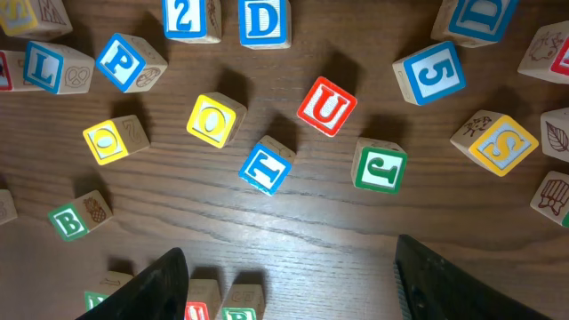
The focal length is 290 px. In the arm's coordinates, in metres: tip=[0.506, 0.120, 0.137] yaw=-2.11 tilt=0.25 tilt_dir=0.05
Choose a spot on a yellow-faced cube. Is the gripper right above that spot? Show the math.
Yellow-faced cube: pixel (491, 139)
Going straight down, the gripper lands at: (307, 163)
Error right in the picture: about 0.116 m
Error up in the picture: about 0.028 m
Picture right, in the arm's axes = (cos(yaw), sin(yaw)) = (cos(-2.11), sin(-2.11)) = (-0.513, -0.858)
Picture up, in the arm's axes = (-sin(yaw), cos(yaw)) = (0.858, -0.513)
Move = error right * picture right + error up * picture up = 0.116 * (-0.513, -0.858) + 0.028 * (0.858, -0.513) = (-0.035, -0.114) m
New position = tip + move = (0.506, 0.120) + (-0.035, -0.114) = (0.471, 0.006) m
Distance to move = sqrt((-0.035)^2 + (-0.114)^2) = 0.119 m
Lined up (within 0.02 m)? 0.119 >= 0.02, so no
